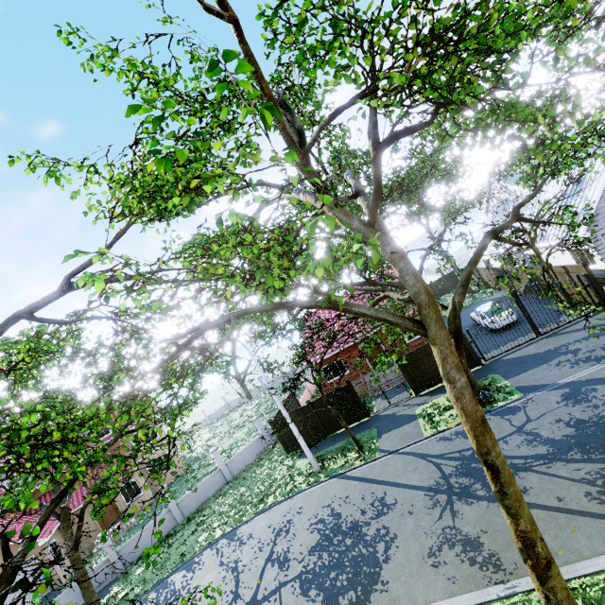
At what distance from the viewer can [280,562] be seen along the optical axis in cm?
1160

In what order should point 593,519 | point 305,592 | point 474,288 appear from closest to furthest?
1. point 593,519
2. point 305,592
3. point 474,288

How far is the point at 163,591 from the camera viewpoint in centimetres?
1399

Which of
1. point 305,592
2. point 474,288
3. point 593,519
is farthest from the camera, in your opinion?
point 474,288

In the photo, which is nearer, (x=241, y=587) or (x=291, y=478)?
(x=241, y=587)

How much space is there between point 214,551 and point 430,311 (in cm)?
1633

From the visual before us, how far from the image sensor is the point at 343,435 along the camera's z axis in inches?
722

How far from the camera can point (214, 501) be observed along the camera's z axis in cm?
2000

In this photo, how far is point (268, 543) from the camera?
13055mm

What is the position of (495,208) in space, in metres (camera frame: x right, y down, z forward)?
(19.87, -9.67, 31.09)

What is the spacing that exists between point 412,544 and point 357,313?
315 inches

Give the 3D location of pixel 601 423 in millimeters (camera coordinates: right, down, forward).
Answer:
(9489, 3852, 9594)

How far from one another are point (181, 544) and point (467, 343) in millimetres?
19736

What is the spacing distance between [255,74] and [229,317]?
507 centimetres

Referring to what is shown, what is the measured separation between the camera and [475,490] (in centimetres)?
986

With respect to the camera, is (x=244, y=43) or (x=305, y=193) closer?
(x=244, y=43)

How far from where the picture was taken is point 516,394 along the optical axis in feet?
43.1

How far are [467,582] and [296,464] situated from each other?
12029 mm

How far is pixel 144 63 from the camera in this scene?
17.3ft

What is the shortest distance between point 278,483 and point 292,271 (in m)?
17.0

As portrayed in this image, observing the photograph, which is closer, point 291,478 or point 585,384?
point 585,384

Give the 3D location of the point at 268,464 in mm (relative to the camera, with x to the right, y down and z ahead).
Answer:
(-2271, 10970, 20469)

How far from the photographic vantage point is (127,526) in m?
23.2
